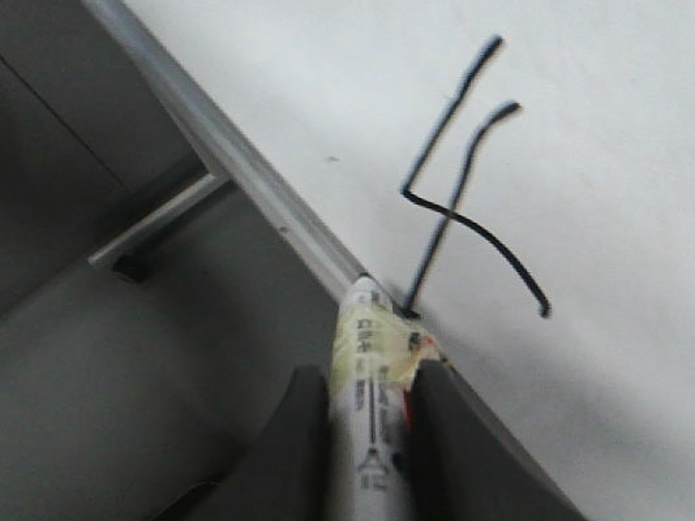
Prompt: The marker at column 368, row 392 is less than 6.1 cm from camera, true? (Y/N)
Response: N

Prompt: At what distance from the camera does the spot at column 576, row 185 appear? Use cm.
Response: 17.9 cm

Prompt: Estimate depth: the spot at column 204, row 388. Use cm.
Response: 122.9 cm

Prompt: Estimate the true distance between the marker at column 368, row 392 and the spot at column 553, row 300. Use cm.
Response: 10.4 cm

Prompt: Does the spot at column 485, row 370 sit beyond the 32 cm mark from the camera? (Y/N)
Response: N

Prompt: What distance separates the spot at column 98, row 349 from the camera? Use cm.
Response: 129.4 cm

Prompt: Okay, the spot at column 107, row 349 versus the spot at column 468, row 201: which one's closer to the camera?
Response: The spot at column 468, row 201

